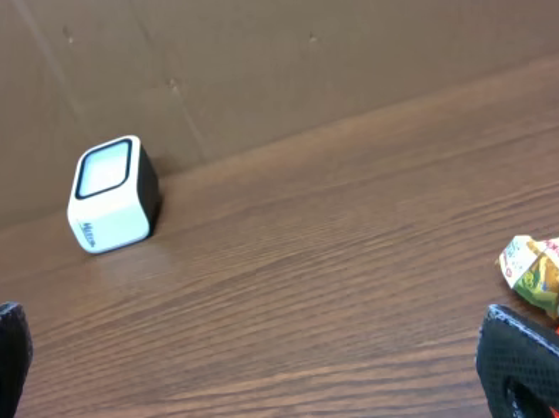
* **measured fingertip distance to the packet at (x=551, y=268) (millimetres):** 226
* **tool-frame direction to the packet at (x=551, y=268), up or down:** down
